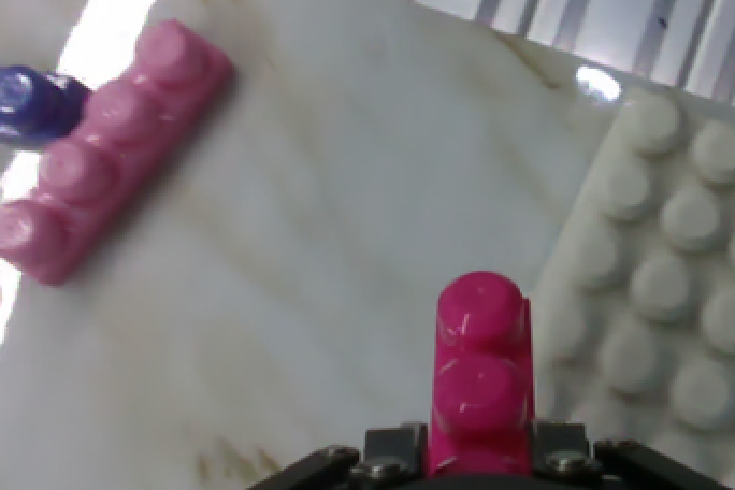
Looking at the picture, what's the actual width of the pink brick located at (145, 108)?
A: 6.1 centimetres B: 3.6 centimetres C: 2.1 centimetres D: 10.3 centimetres

B

What's the end-to-end length of the pink brick located at (145, 108)?
A: 23.6 centimetres B: 89.6 centimetres C: 12.1 centimetres D: 46.0 centimetres

C

distance from camera to the pink brick located at (145, 108)?
A: 87.9 centimetres B: 395.7 centimetres C: 41.4 centimetres D: 186.5 centimetres

C

